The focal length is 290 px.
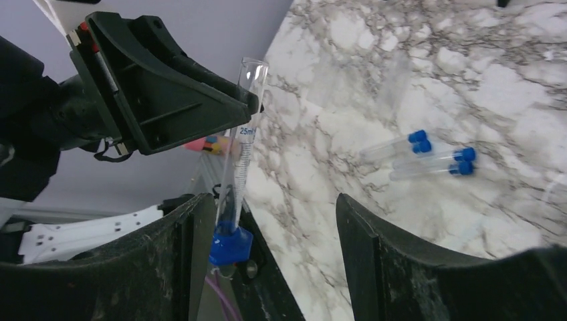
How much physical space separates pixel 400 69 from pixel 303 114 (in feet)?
0.57

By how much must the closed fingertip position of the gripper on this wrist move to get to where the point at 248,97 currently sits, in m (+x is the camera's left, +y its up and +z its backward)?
(0.022, 0.067, -0.070)

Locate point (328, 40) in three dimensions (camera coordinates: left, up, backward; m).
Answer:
(-0.072, 0.200, -0.476)

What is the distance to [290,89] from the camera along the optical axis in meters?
0.53

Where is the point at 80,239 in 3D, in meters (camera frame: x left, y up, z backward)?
(0.301, -0.113, -0.423)

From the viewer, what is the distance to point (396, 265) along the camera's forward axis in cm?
6.7

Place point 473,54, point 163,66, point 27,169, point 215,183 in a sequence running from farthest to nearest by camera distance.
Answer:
point 215,183
point 473,54
point 27,169
point 163,66

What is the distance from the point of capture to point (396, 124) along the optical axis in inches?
13.76

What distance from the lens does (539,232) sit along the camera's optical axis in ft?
0.76

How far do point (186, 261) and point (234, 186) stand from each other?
139mm

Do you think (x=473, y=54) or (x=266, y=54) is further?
(x=266, y=54)

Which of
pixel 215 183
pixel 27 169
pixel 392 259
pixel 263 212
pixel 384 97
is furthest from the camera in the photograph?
pixel 215 183

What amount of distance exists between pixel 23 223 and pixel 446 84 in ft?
1.98

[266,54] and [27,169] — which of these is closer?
[27,169]

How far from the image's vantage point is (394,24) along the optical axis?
0.38 meters

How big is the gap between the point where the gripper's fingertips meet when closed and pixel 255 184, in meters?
0.41

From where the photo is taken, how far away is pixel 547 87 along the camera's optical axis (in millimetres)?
246

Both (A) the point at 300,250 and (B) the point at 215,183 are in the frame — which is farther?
(B) the point at 215,183

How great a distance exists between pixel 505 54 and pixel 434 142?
10.3cm

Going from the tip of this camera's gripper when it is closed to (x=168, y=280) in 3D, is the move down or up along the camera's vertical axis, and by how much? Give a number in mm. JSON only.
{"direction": "down", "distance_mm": 18}

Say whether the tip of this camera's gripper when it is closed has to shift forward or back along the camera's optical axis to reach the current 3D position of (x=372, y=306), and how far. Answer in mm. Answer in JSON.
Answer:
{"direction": "back", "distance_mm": 63}

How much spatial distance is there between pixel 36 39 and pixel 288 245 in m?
0.55

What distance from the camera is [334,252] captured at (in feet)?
1.25

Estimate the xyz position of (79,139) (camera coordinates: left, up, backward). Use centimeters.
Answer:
(17.9, 2.0, -25.0)

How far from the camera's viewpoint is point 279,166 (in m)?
0.51

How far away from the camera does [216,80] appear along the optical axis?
0.738 feet

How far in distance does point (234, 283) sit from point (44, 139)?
1.297 feet
